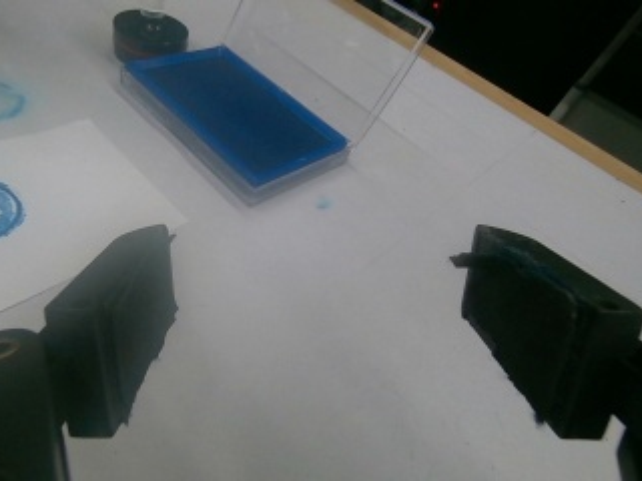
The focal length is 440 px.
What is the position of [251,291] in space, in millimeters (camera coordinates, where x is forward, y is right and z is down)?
(206, -33, 24)

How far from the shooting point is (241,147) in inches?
9.93

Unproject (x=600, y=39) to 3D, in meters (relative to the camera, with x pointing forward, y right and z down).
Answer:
(1.431, 0.871, -0.631)

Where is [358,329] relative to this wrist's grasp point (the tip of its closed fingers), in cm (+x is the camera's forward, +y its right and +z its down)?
(9.7, 1.8, 3.6)

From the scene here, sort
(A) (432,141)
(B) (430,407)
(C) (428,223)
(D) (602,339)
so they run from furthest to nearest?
(A) (432,141)
(C) (428,223)
(B) (430,407)
(D) (602,339)

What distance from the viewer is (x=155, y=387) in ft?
0.531

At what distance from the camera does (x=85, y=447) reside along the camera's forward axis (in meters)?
0.141

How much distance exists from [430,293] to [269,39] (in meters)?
0.221

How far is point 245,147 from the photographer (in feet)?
0.831

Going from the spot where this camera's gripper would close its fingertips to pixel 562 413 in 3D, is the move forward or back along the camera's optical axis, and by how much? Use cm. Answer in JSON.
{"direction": "back", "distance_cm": 3.9}

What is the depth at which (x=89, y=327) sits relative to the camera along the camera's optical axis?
63 mm

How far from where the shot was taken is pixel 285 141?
0.269 metres

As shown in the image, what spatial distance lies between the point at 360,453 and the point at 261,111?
0.210 m

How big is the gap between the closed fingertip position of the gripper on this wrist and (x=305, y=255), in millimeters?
119

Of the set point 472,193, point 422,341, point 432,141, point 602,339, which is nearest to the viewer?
point 602,339

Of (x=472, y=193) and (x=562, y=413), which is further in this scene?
(x=472, y=193)

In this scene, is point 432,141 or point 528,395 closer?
point 528,395

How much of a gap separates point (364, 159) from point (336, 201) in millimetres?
55

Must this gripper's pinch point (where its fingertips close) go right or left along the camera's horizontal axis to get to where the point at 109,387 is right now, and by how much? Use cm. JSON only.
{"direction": "left", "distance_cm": 3.3}

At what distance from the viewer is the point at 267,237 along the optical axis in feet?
0.760

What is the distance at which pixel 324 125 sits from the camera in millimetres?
293

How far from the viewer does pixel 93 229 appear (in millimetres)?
200

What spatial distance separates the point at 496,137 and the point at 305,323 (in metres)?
0.277

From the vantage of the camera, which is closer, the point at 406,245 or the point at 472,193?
the point at 406,245

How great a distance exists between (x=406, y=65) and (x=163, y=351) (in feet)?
0.697

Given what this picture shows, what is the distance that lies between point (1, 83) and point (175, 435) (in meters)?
0.238

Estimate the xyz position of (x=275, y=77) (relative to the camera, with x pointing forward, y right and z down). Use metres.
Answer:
(0.344, -0.036, -0.130)
